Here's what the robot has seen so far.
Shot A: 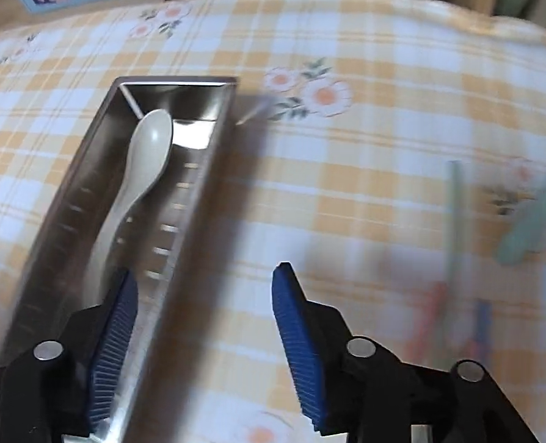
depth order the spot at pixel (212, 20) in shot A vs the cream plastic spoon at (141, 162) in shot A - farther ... the spot at pixel (212, 20) in shot A
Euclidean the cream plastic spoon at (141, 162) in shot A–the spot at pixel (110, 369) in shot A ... 7 inches
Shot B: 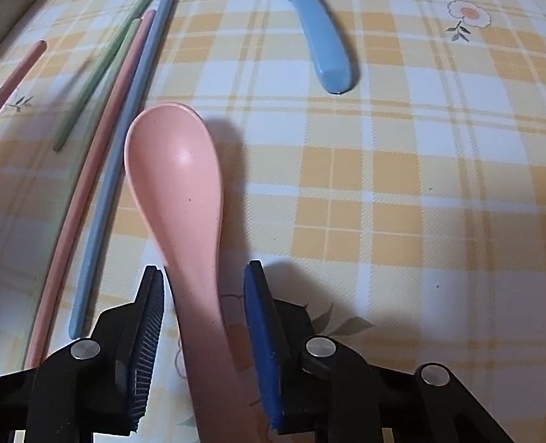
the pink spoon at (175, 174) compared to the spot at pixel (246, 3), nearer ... the pink spoon at (175, 174)
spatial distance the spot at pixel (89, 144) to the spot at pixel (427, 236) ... 6 inches
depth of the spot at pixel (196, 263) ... 5 inches
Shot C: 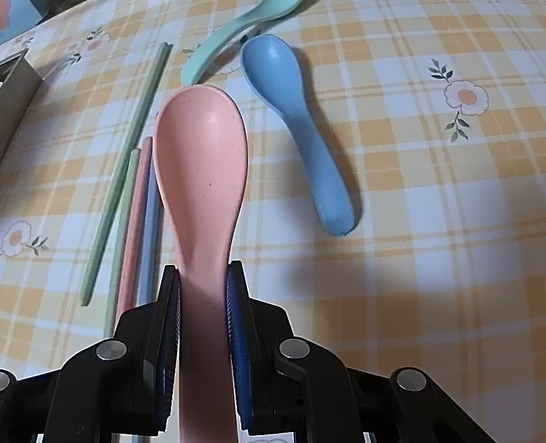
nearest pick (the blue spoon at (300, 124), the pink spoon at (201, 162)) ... the pink spoon
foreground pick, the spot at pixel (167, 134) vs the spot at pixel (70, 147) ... the spot at pixel (167, 134)
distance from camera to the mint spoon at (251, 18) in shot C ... 10 inches
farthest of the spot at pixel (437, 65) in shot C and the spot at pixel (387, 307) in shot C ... the spot at pixel (437, 65) in shot C
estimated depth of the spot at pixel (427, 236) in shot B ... 5 inches
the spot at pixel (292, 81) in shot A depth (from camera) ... 11 inches
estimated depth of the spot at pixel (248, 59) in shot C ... 9 inches
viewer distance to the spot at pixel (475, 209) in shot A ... 9 inches
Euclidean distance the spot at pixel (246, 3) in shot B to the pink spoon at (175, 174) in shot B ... 6 inches
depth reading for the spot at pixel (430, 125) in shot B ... 6 inches
